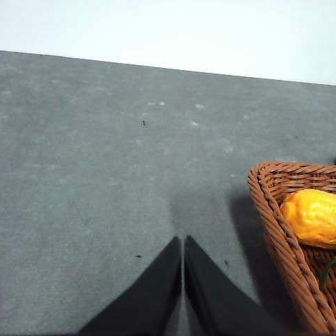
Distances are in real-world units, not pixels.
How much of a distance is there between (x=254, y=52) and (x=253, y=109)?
208 millimetres

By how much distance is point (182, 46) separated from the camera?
69.7cm

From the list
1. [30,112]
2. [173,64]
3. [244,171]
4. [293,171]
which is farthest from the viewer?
[173,64]

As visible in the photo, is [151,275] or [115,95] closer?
[151,275]

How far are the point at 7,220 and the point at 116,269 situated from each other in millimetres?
111

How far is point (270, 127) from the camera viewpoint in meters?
0.518

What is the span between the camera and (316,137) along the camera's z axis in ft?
1.659

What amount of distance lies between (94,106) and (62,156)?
152 millimetres

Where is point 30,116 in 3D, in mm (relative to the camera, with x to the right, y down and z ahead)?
(-190, -71, 455)

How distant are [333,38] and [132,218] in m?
0.661

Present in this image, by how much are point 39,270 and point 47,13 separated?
0.570m

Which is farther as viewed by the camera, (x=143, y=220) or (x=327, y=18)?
(x=327, y=18)

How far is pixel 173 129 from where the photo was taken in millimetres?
474

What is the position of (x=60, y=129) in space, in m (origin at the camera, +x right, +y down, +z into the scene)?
(-0.143, -0.052, 0.435)

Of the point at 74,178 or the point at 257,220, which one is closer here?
the point at 257,220

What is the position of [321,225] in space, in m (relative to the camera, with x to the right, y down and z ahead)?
(0.123, 0.046, 0.249)

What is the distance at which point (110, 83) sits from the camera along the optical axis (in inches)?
23.65

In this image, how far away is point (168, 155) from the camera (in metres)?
0.410

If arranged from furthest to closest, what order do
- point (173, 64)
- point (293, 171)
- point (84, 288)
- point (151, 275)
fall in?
1. point (173, 64)
2. point (293, 171)
3. point (84, 288)
4. point (151, 275)

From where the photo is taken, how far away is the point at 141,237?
0.944 ft

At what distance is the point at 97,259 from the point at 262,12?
2.045 feet

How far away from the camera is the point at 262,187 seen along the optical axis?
0.839ft

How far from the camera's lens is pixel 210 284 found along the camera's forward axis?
0.088 m
